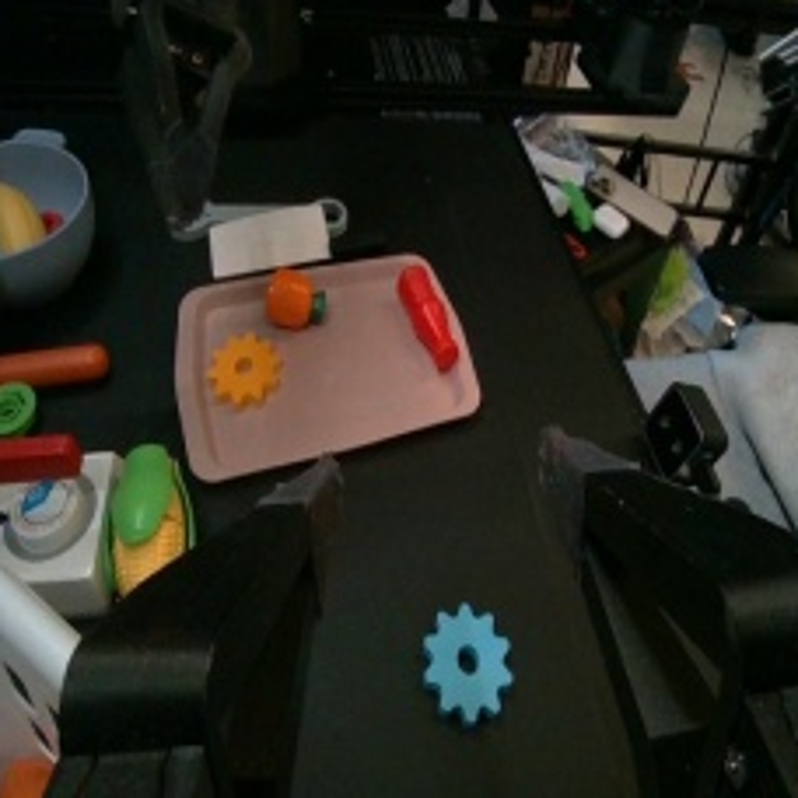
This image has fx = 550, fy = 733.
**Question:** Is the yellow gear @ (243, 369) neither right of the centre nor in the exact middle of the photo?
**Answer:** yes

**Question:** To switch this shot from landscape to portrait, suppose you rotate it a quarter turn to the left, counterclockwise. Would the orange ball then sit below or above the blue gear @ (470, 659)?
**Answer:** below

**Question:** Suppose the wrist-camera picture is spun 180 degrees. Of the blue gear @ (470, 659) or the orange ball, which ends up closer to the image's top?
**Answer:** the blue gear

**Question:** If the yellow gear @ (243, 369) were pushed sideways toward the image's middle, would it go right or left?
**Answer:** right

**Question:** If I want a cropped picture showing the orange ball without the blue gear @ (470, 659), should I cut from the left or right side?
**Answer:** right

